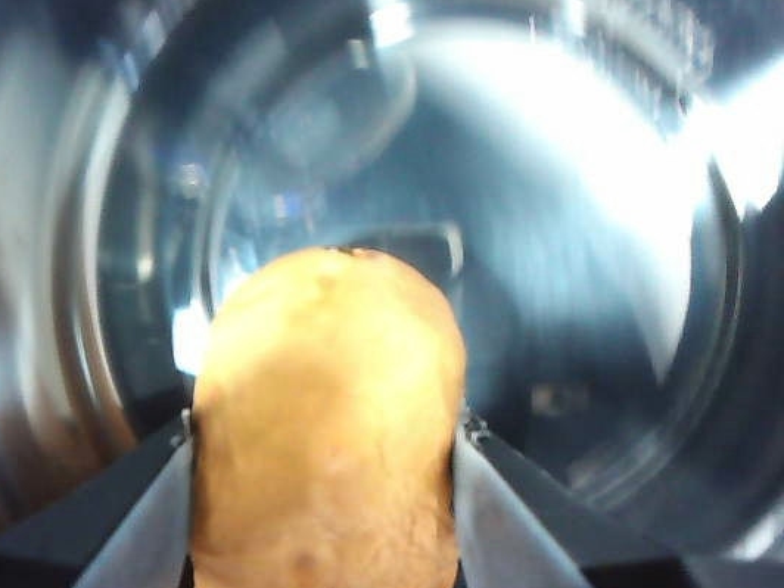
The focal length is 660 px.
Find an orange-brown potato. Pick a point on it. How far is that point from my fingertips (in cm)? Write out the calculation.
Where the fingertips would meet: at (323, 429), depth ~ 13.4 cm
Orange-brown potato: at (330, 385), depth ~ 11.0 cm
Forward = object depth - fingertip depth = 11.0 - 13.4 = -2.4 cm
Right of the fingertips ~ 0.1 cm
Down from the fingertips ~ -1.2 cm
Total distance = sqrt(forward**2 + right**2 + down**2) = sqrt((-2.4)**2 + 0.1**2 + (-1.2)**2) = 2.7 cm
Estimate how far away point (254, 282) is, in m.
0.13
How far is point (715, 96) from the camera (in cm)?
15.8
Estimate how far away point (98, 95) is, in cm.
14.4
